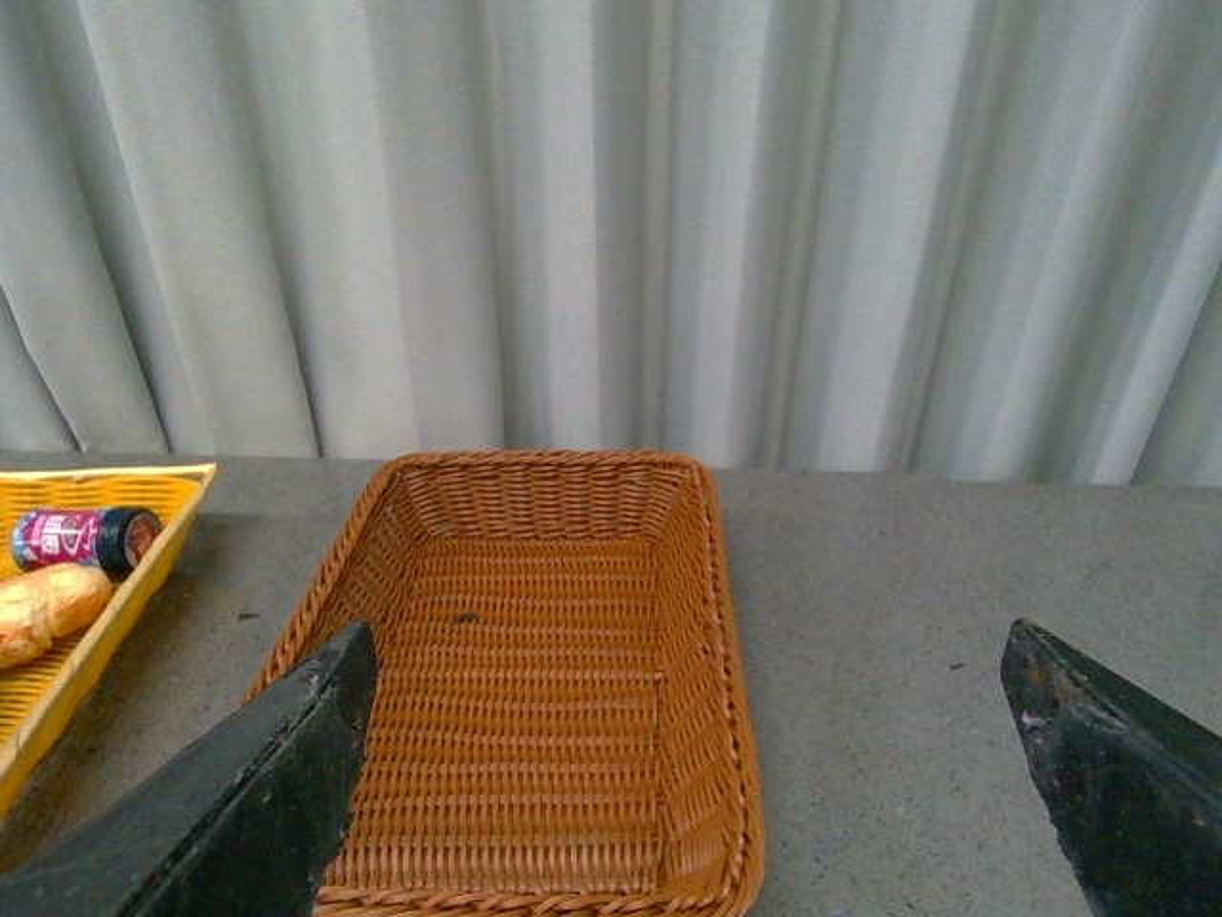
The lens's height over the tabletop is 34.4 cm.
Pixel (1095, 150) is 27.8 cm above the tabletop.
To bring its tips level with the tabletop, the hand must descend 27.5 cm.
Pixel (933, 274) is 18.1 cm above the tabletop.
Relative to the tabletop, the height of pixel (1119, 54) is 33.7 cm.
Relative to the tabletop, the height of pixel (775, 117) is 29.6 cm.
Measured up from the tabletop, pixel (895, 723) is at 0.0 cm.
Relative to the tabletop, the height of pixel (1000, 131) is 28.6 cm.
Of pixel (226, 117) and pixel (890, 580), pixel (226, 117) is higher.
